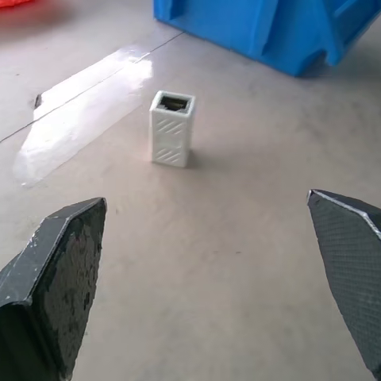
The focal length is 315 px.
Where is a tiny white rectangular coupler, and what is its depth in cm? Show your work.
Pixel: (171, 129)
Edge pixels: (166, 165), (174, 93)
Span in pixels = √((174 - 166)² + (165 - 93)²) = 72 px
Actual span ≈ 3.7 cm
Distance = focal length × actual span / span in pixels = 315 × 3.7 / 72 = 16.2 cm
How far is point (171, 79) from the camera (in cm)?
21.8
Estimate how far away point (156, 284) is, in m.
0.13
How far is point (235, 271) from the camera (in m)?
0.13
